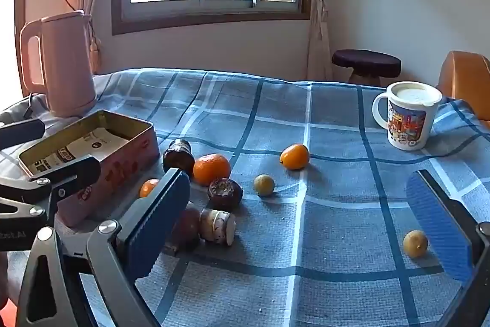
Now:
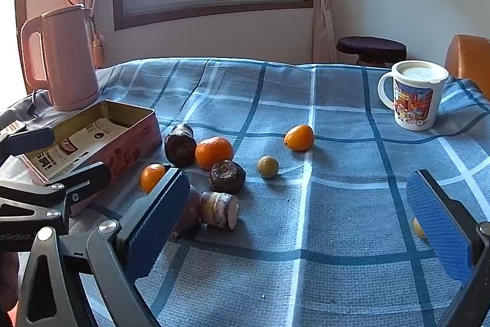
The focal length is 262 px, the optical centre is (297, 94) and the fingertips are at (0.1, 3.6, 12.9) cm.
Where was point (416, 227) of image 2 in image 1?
[406, 245]
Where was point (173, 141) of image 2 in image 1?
[172, 157]
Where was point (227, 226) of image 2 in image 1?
[225, 242]
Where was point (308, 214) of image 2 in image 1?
[303, 232]
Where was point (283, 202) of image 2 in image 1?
[279, 220]
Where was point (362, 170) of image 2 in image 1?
[355, 189]
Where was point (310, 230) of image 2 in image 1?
[304, 248]
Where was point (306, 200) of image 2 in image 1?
[301, 219]
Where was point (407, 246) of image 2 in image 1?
[396, 264]
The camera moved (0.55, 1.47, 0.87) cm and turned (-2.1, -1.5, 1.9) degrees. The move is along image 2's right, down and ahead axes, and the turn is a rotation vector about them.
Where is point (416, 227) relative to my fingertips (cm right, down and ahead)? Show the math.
Same point in image 1: (406, 245)
Lens distortion: too large to triangulate
Estimated depth ≈ 21.1 cm
Right of the camera ≈ 11.5 cm
Down from the camera ≈ 12.8 cm
Offset = (right, down, depth) − fingertips = (11.5, 12.8, 21.1) − (0.1, 3.6, 12.9) = (11.4, 9.2, 8.2) cm
Would closing now pinch that exact spot? no
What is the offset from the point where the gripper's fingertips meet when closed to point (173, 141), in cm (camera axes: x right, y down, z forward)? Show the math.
Same point in image 1: (172, 157)
Lens distortion: too large to triangulate
Estimated depth ≈ 29.9 cm
Right of the camera ≈ -15.5 cm
Down from the camera ≈ 5.9 cm
Offset = (right, down, depth) − fingertips = (-15.5, 5.9, 29.9) − (0.1, 3.6, 12.9) = (-15.6, 2.3, 17.0) cm
Would closing now pinch that exact spot? no
